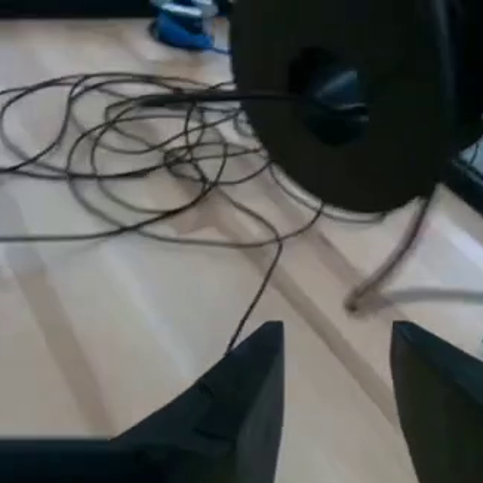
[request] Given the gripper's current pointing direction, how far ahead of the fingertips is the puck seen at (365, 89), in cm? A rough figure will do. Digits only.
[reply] 2
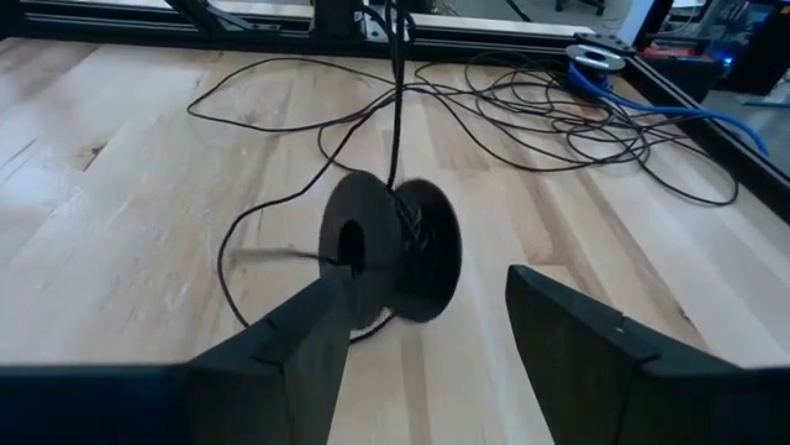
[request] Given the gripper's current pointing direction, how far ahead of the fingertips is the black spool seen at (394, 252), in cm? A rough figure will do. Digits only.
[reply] 5
